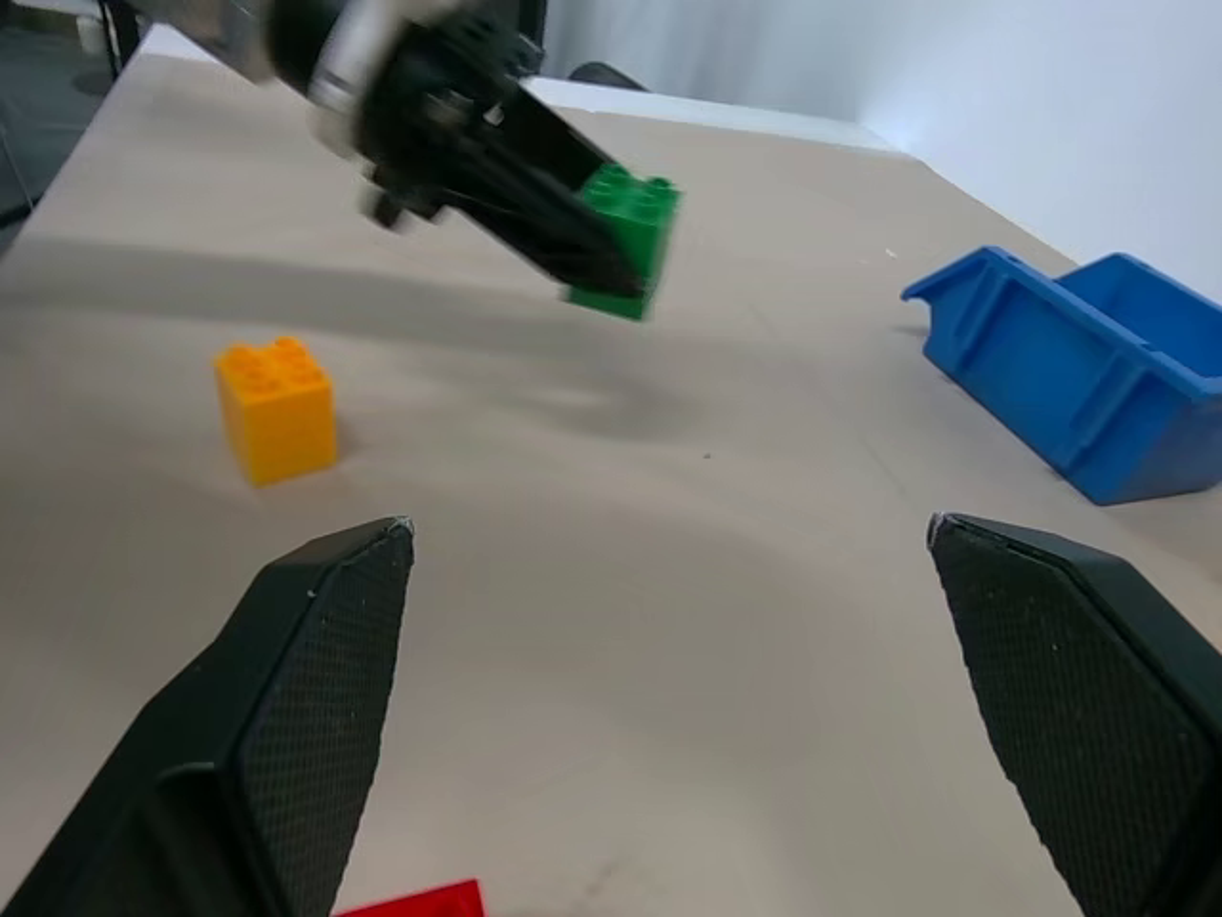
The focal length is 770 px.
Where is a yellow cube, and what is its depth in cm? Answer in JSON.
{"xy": [279, 404], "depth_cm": 25.5}
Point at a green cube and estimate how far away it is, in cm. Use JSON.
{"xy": [625, 235], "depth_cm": 27.0}
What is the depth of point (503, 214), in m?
0.254
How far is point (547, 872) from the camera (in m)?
0.189
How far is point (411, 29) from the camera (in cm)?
22.6
